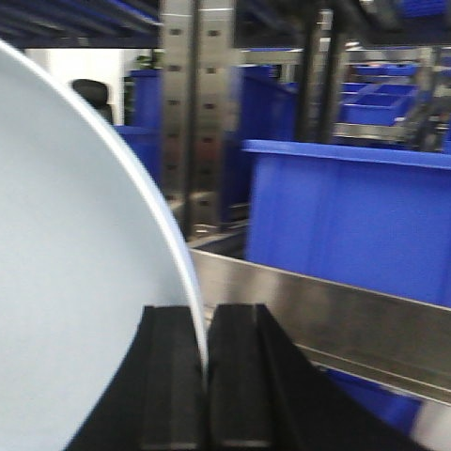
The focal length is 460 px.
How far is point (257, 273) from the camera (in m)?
0.566
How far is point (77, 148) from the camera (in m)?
0.126
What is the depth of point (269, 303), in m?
0.558
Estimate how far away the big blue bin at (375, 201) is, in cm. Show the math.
Real span ≈ 15.1 cm
Endpoints: (368, 287), (380, 150)
Span in the image = √((380 − 368)² + (287 − 150)²) = 138 px
Depth = focal length × real span ÷ span in the image = 460 × 15.1 ÷ 138 = 50.3 cm
